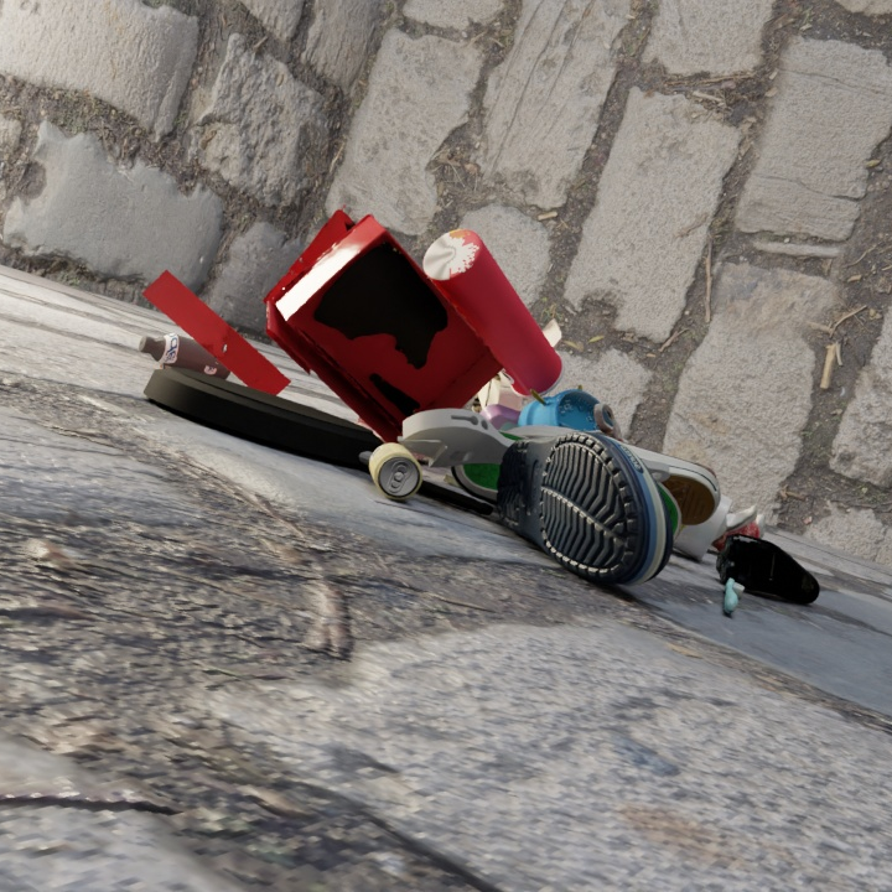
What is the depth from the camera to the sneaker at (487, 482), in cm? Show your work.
Opposite edges: (450, 475), (681, 516)
Actual size parallel to the image plane ~ 23.0 cm
Size in pixels = sqrt((681 - 450)**2 + (516 - 475)**2) = 235 px
Focal length ~ 1140 px
Distance from the camera = focal length * actual size / size in pixels = 1140 * 23.0 / 235 = 111.6 cm
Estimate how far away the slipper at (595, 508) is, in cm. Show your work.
Opposite edges: (496, 508), (667, 508)
Actual size parallel to the image plane ~ 13.6 cm
Size in pixels = 667 - 496 = 171 px
Distance from the camera = focal length * actual size / size in pixels = 1140 * 13.6 / 171 = 90.7 cm
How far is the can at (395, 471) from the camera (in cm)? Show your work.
Opposite edges: (395, 442), (395, 500)
Actual size parallel to the image plane ~ 4.8 cm
Size in pixels = 500 - 442 = 58 px
Distance from the camera = focal length * actual size / size in pixels = 1140 * 4.8 / 58 = 94.3 cm
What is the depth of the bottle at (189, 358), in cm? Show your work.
Opposite edges: (139, 350), (228, 369)
Actual size parallel to the image plane ~ 11.2 cm
Size in pixels = sqrt((228 - 139)**2 + (369 - 350)**2) = 91 px
Distance from the camera = focal length * actual size / size in pixels = 1140 * 11.2 / 91 = 140.3 cm
